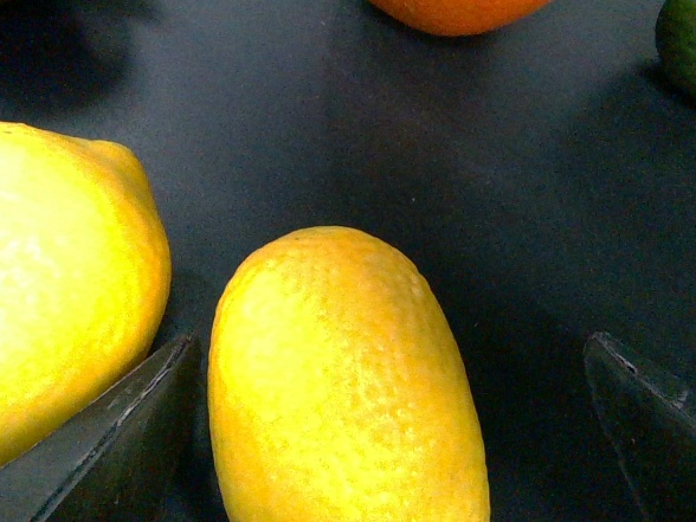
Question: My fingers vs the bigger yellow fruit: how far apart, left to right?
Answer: Left 56 mm

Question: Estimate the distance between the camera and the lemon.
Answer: 76 mm

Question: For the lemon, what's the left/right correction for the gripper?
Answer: Left 9 mm

